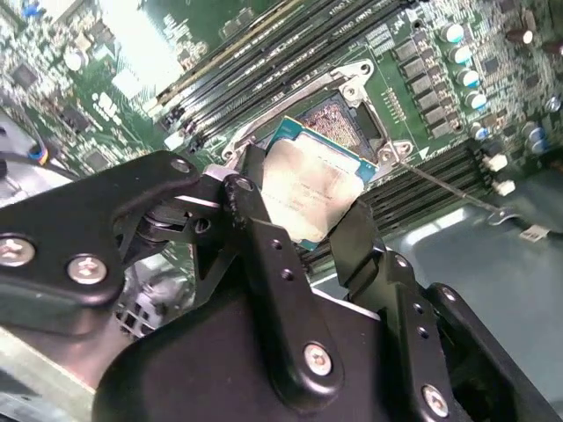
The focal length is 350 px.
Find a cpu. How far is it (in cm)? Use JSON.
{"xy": [308, 188], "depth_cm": 14.8}
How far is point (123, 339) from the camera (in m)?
0.064
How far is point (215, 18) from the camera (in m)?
0.178
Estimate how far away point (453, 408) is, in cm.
6.9
